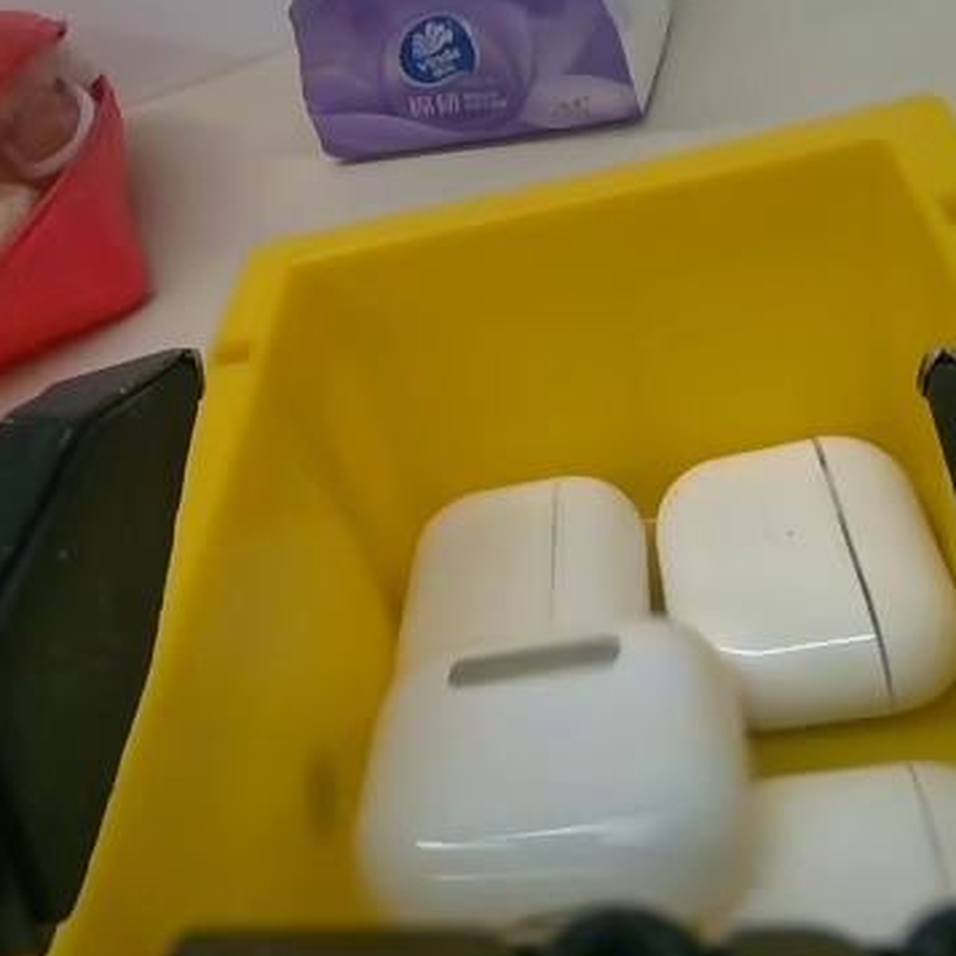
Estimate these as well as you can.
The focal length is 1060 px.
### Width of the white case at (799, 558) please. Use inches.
~1.6 in.

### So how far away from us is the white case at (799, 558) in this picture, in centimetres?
~15.9 cm.

